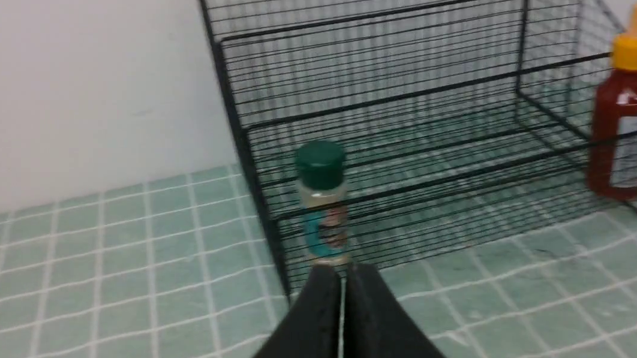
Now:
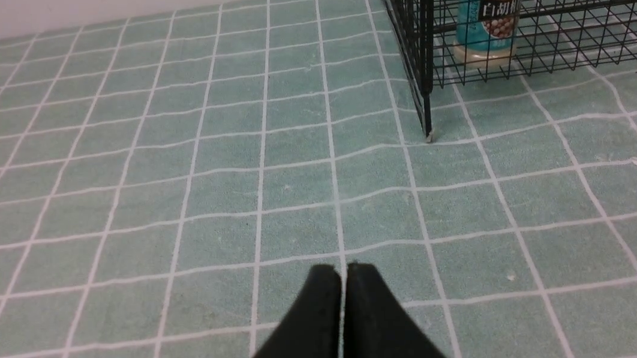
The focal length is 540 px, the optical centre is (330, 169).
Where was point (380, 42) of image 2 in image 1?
[249, 229]
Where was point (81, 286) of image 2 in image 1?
out of view
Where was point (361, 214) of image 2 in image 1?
out of view
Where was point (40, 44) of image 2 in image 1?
out of view
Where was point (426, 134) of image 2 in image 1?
hidden
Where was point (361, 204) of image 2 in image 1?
out of view
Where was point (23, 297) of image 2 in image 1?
out of view
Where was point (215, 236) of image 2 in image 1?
out of view
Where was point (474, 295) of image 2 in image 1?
out of view
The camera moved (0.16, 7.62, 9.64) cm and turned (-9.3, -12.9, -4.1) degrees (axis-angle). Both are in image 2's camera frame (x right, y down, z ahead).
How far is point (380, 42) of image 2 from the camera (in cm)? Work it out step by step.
Match in image 1: (249, 229)
Lens distortion: small
Without the rotation = (249, 229) rotated by (9.3, 12.9, 4.1) degrees = (371, 139)
Shift in y = 139 - 42 = 97 px
Pixels from centre = 139 - 169 = -30 px
Depth = (focal length * move down - pixels from centre * move ahead) / shift = (540 * 7.62 - (-30) * 9.64) / 97 = (4114.8 - (-289.2)) / 97 = 4404 / 97 = 45.4 cm
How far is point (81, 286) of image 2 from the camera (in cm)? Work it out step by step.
Match in image 1: out of view, so can't triangulate
Estimated depth ~ 30.2 cm
